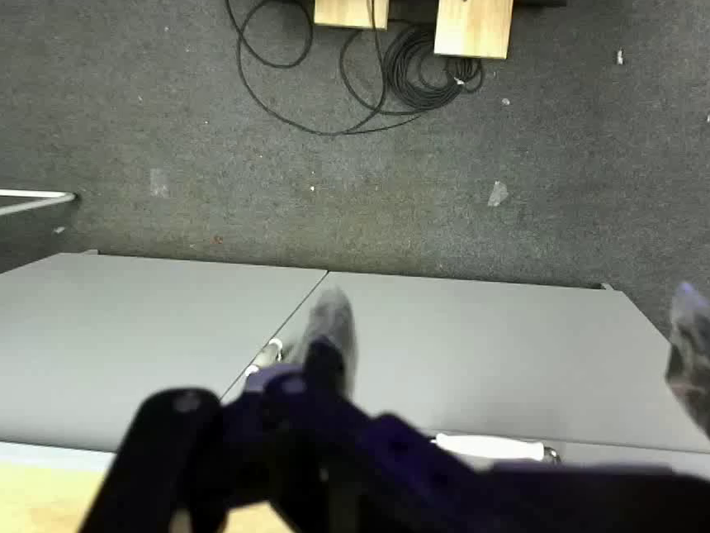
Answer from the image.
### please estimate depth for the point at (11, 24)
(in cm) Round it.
Somewhere near 137 cm.

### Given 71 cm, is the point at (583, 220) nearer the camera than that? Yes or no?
no

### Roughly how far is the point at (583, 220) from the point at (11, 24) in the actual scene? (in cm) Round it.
Around 129 cm, point to point.

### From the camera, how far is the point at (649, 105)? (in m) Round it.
Approximately 1.12 m.

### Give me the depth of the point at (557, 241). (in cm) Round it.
Around 121 cm.

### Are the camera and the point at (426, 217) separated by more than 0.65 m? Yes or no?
yes

